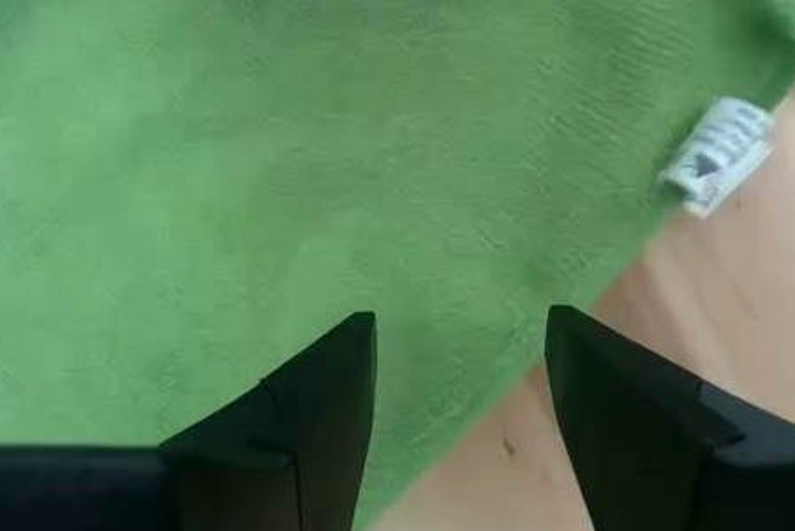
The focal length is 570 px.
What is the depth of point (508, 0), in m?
0.141
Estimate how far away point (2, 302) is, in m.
0.155
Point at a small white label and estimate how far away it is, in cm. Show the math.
Position in the image: (718, 152)
Opposite edges: (684, 199), (758, 106)
Apparent span = sqrt((758 - 684)^2 + (199 - 106)^2) = 119 px
Physical span: about 2.6 cm
Distance = focal length * physical span / apparent span = 570 * 2.6 / 119 = 12.5 cm
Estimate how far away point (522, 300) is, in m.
0.134
